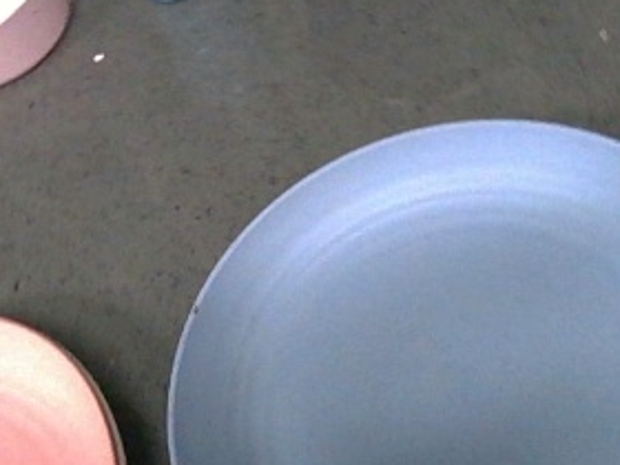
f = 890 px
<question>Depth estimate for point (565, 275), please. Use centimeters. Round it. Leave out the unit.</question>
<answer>35</answer>
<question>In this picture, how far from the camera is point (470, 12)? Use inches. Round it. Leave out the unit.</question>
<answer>18</answer>
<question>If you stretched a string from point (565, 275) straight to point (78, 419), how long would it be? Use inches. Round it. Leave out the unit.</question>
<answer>8</answer>
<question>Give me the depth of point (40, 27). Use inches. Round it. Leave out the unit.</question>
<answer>21</answer>
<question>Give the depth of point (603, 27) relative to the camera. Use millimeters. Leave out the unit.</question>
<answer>427</answer>
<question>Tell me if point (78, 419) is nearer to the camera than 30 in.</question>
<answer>yes</answer>
